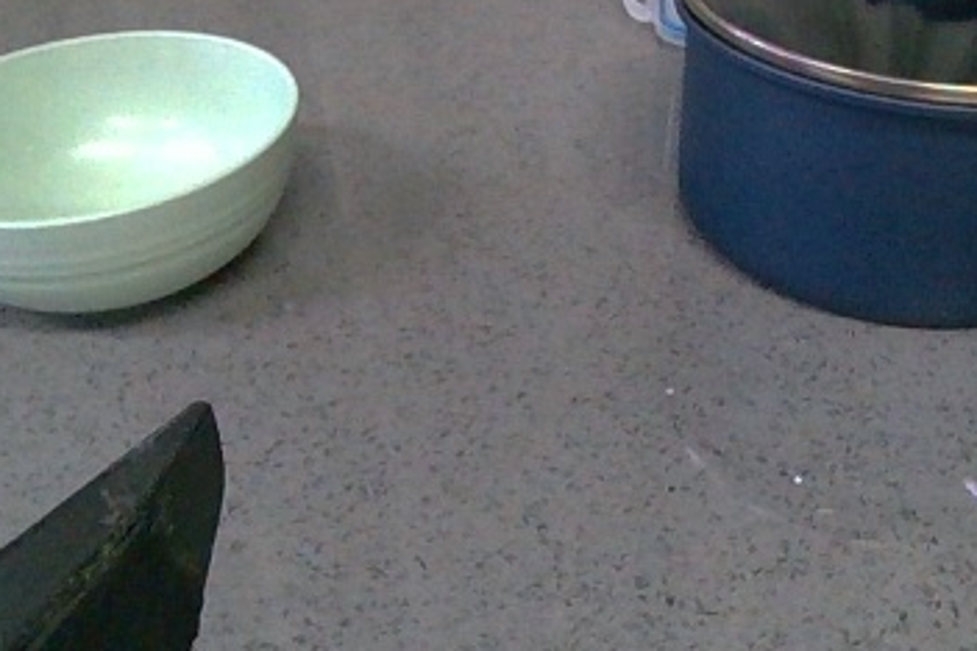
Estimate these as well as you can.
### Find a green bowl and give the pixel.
(90, 168)

